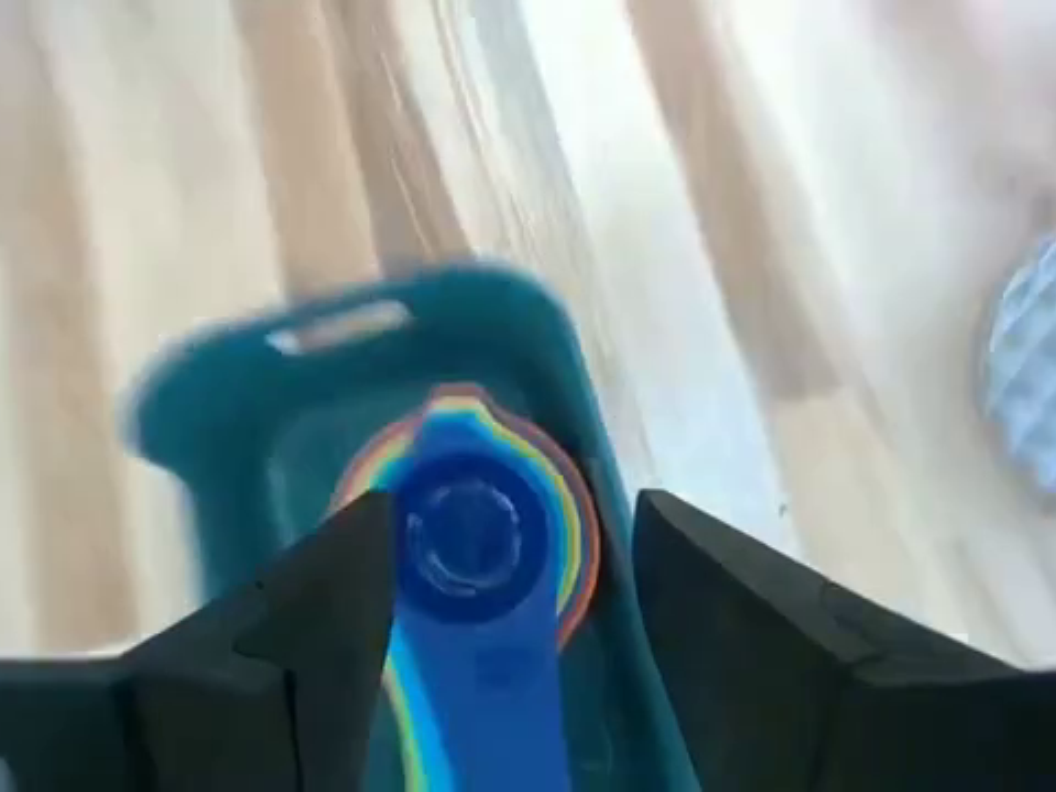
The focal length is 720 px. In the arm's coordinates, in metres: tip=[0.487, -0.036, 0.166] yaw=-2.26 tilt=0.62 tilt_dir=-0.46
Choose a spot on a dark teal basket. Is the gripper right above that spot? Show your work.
Dark teal basket: at (271, 394)
Spot straight below the gripper: (542, 549)
Gap right in the picture ≈ -0.101 m
Gap up in the picture ≈ 0.059 m
Picture right, in the arm's axes = (cos(yaw), sin(yaw)) = (cos(-2.26), sin(-2.26)) = (-0.636, -0.772)
Picture up, in the arm's axes = (-sin(yaw), cos(yaw)) = (0.772, -0.636)
Move = gap right · picture right + gap up · picture up = -0.101 · (-0.636, -0.772) + 0.059 · (0.772, -0.636) = (0.110, 0.040) m
Target = tip + move = (0.487, -0.036) + (0.110, 0.040) = (0.597, 0.004) m
Length of the move = √(0.110² + 0.040²) = 0.117 m
Lined up (within 0.02 m)? 0.117 ≥ 0.02, so no
